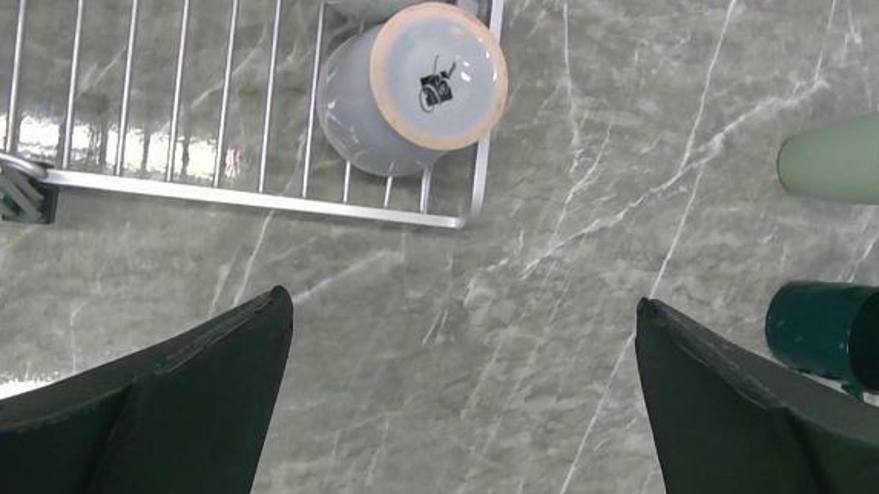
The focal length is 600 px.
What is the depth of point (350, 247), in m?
0.399
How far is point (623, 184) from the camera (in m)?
0.480
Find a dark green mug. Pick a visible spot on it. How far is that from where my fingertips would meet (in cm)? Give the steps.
Where the fingertips would meet: pixel (461, 308), depth ≈ 14.9 cm
Dark green mug: pixel (819, 316), depth ≈ 49.5 cm
Forward = object depth - fingertip depth = 49.5 - 14.9 = 34.6 cm
Right of the fingertips ≈ 28.4 cm
Down from the fingertips ≈ 4.9 cm
Distance = √(forward² + right² + down²) = √(34.6² + 28.4² + 4.9²) = 45.0 cm
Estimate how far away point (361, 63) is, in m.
0.280
